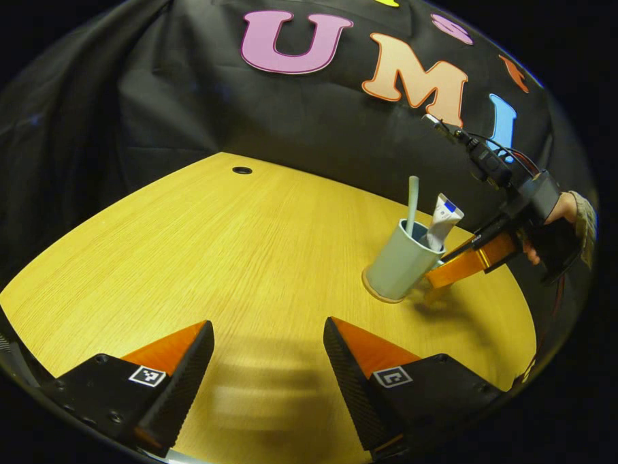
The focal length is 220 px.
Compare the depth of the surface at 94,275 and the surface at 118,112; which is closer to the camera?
the surface at 94,275
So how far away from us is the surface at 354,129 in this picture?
about 54.5 centimetres
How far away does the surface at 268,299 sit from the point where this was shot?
about 23.4 centimetres
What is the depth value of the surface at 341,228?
about 42.2 centimetres
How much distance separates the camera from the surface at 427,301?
about 29.8 centimetres
